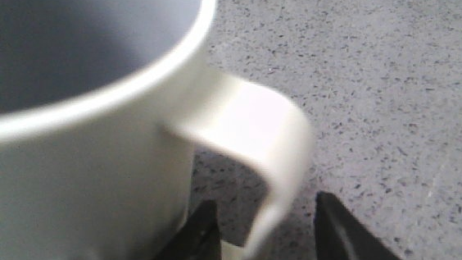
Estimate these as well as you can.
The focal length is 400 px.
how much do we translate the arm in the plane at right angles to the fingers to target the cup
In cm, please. 2.3 cm left and 5.4 cm up
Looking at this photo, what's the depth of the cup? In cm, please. ~5.6 cm
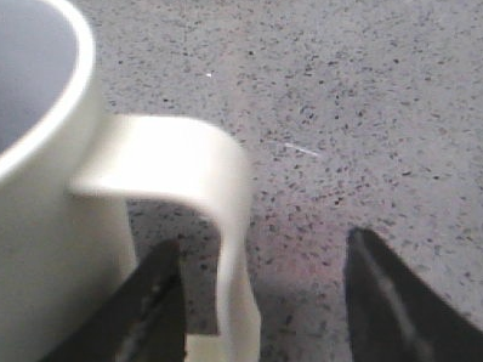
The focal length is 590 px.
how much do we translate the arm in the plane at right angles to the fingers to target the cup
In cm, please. 3.5 cm left and 3.7 cm up
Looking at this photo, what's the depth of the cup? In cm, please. ~7.8 cm
